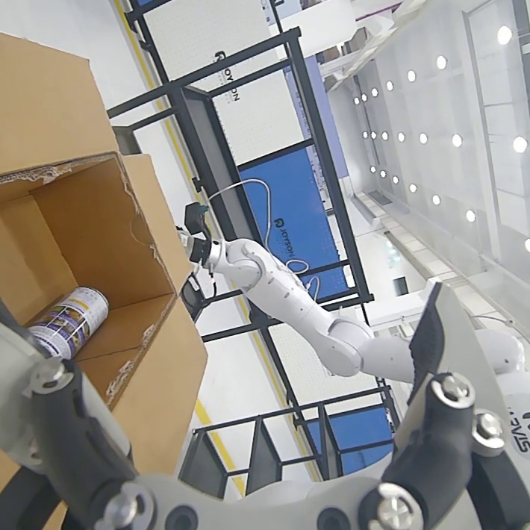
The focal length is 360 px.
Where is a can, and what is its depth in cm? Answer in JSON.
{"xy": [69, 322], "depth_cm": 45.3}
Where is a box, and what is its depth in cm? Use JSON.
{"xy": [33, 207], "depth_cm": 52.0}
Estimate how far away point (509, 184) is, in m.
4.74
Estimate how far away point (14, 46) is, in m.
0.32
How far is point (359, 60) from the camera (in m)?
5.82
